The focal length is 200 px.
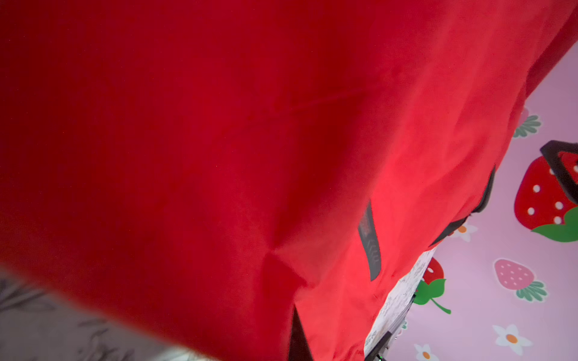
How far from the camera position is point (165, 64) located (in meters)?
0.047

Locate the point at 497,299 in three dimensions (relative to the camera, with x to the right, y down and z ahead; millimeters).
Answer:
(524, 262, 493)

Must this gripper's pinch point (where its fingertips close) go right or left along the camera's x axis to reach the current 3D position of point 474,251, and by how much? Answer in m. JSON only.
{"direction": "right", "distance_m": 0.499}

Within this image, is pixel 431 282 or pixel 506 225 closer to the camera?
pixel 506 225

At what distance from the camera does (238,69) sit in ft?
0.177

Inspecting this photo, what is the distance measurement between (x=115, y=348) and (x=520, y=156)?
2.455 ft

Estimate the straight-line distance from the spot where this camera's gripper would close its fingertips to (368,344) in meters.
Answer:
0.419

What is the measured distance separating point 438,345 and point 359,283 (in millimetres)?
656

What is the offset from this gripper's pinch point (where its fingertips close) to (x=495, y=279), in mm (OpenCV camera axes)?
(523, 169, 402)

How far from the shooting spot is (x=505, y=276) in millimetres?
485

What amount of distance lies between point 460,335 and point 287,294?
73.3 centimetres

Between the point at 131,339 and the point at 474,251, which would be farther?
the point at 474,251

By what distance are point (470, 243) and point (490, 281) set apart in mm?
89

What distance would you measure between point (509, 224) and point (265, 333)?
2.268 ft

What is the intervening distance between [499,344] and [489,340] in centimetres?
1.7

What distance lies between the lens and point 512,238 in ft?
1.575

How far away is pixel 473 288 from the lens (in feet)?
1.723

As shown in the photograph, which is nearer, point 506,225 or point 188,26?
point 188,26

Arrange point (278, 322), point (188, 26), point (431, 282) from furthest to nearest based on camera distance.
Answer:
point (431, 282) → point (278, 322) → point (188, 26)

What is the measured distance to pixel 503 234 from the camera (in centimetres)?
49.1

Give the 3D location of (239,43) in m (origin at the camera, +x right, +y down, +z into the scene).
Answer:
(-0.011, -0.034, 0.052)

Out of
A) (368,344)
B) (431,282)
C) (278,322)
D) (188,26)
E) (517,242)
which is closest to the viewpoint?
(188,26)

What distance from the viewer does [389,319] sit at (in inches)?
17.15

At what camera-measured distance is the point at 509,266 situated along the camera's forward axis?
1.577 ft

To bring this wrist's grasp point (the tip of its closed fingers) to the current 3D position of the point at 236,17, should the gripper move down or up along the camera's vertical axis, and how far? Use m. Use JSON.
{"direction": "up", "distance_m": 0.089}

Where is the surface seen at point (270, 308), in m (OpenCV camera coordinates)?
(-0.005, 0.046, 0.080)

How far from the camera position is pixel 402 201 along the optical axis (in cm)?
13.9
